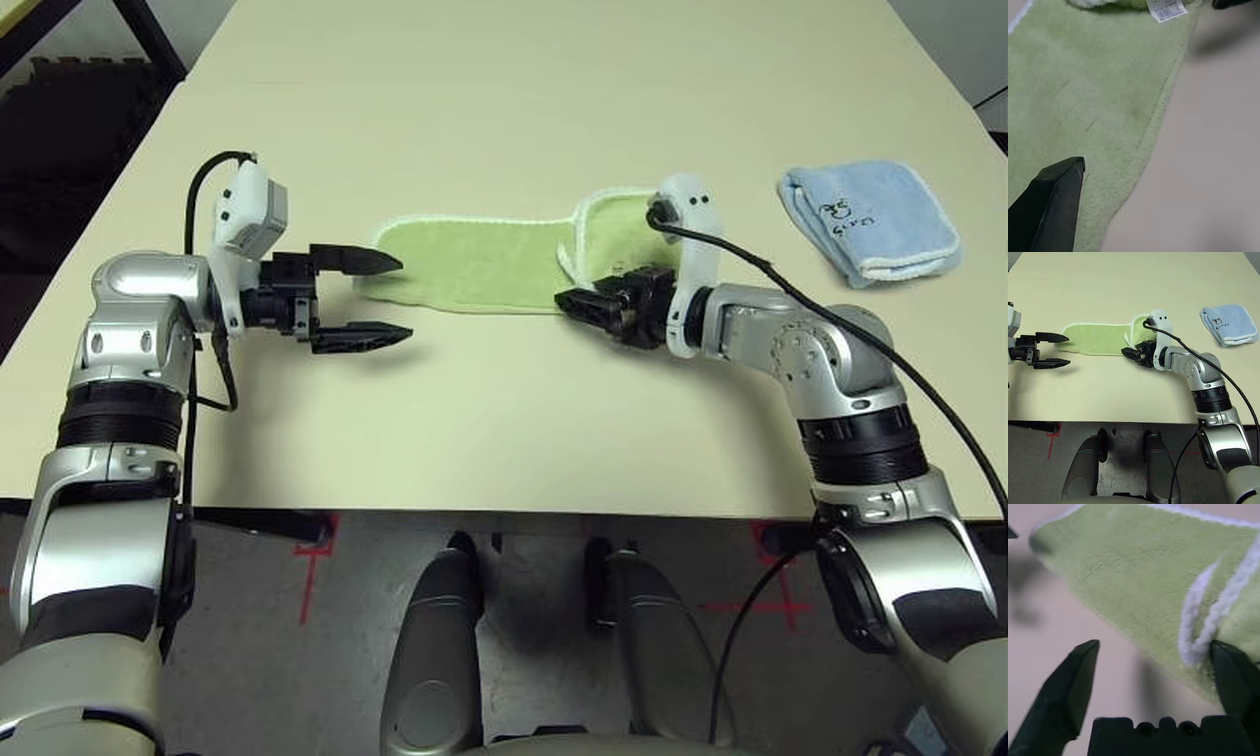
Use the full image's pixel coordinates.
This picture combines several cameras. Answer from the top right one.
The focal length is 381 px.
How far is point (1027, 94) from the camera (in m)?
0.228
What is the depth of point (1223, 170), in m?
0.203
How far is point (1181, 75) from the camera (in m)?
0.248
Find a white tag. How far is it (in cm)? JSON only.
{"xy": [1167, 9], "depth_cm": 28.6}
